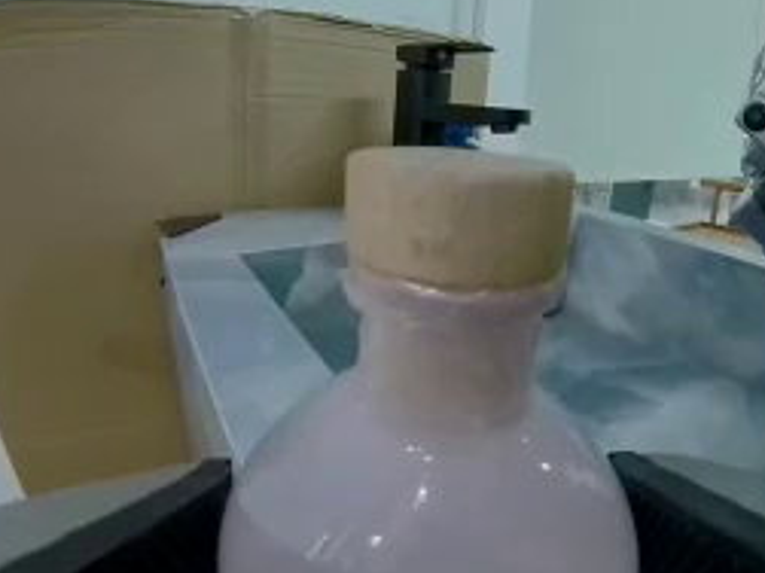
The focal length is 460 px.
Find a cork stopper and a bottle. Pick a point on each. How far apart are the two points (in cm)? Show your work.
Cork stopper: at (452, 220), depth ≈ 6.4 cm
Bottle: at (431, 544), depth ≈ 6.4 cm
Gap in the image plane ≈ 5.0 cm
Depth gap = 6.4 − 6.4 = 0.0 cm
Straight-line distance = √(gap in the image plane² + depth gap²) = √(5.0² + 0.0²) = 5.0 cm
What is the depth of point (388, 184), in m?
0.067
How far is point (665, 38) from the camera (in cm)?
121.2
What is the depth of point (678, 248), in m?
0.447
